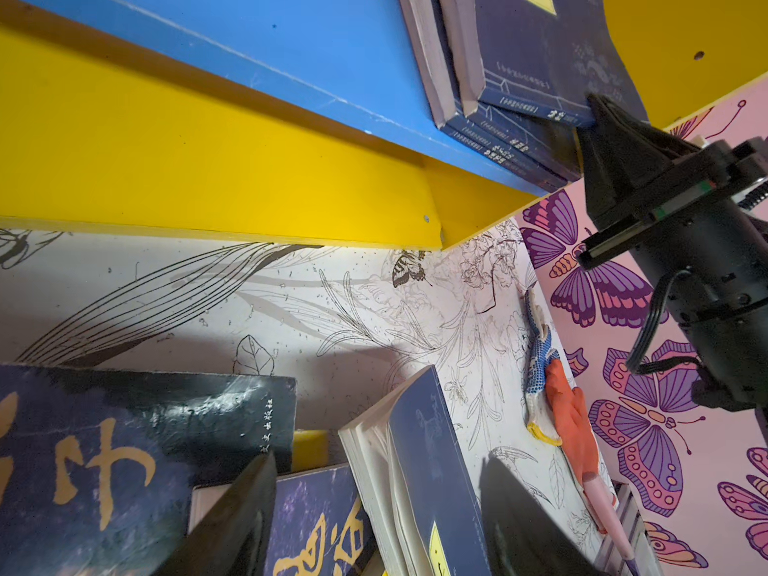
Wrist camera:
### If someone denied that the top book at pixel (x=534, y=52) is nearer the camera than the navy book at pixel (x=69, y=459), would they be right or wrong?
Right

### After a quarter turn to the left, which edge would the navy book at pixel (x=69, y=459) be closer to, the bottom or top?
Bottom

### If the image's left-right axis were kept as is, which side of the navy book at pixel (x=69, y=459) would the top book at pixel (x=534, y=52) be on: right or left?
Right

